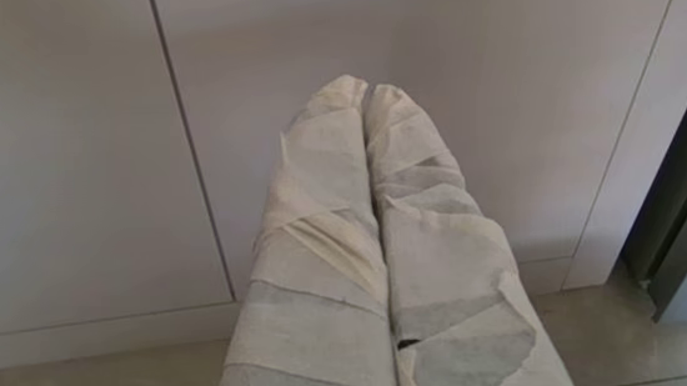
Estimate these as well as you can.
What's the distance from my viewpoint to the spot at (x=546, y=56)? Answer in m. 0.792 metres
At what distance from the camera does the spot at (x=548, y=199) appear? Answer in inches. 39.4 inches
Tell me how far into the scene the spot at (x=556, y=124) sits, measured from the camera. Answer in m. 0.884 metres
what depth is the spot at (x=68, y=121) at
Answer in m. 0.737 metres
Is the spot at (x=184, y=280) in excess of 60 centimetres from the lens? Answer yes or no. yes
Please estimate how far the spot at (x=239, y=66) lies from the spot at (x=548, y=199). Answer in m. 0.451 metres
